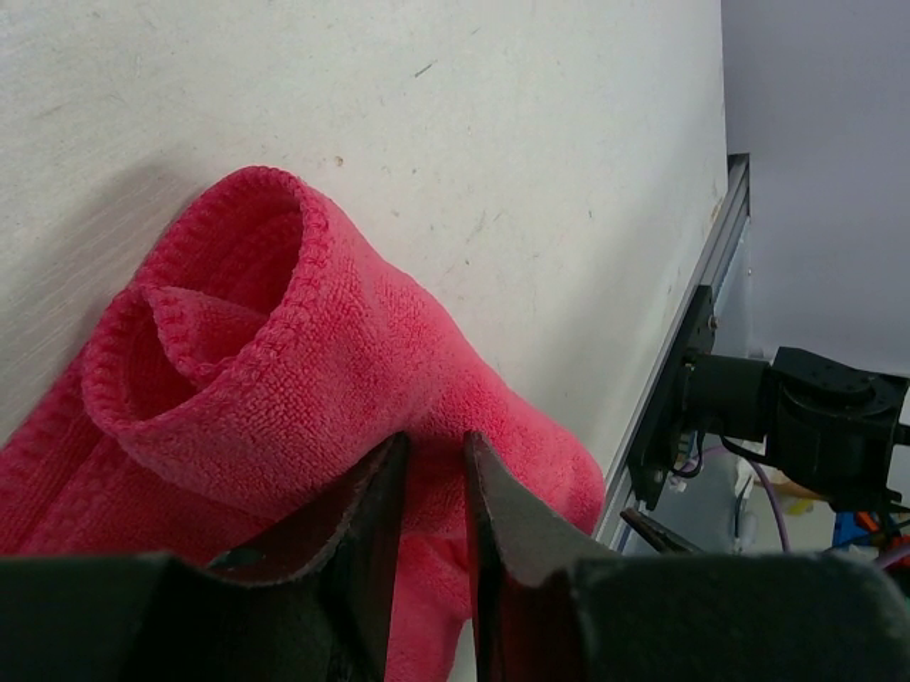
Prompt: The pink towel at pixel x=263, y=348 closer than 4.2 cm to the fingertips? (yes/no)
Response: no

